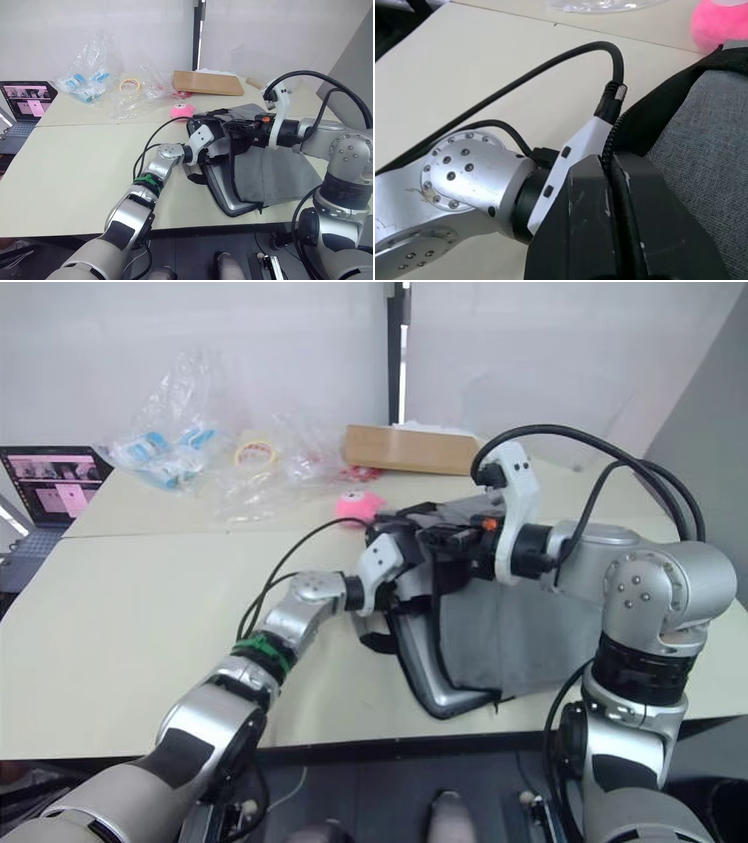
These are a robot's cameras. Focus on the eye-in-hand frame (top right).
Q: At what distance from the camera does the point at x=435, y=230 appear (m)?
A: Roughly 0.222 meters from the viewpoint.
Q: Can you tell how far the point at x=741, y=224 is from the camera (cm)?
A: About 9.5 centimeters.
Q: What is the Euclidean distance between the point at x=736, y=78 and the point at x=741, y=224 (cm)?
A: Around 6.0 centimeters.
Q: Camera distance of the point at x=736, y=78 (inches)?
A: The camera is 5.2 inches from the point at x=736, y=78.
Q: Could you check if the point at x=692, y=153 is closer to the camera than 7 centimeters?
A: no
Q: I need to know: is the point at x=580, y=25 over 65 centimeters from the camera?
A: no
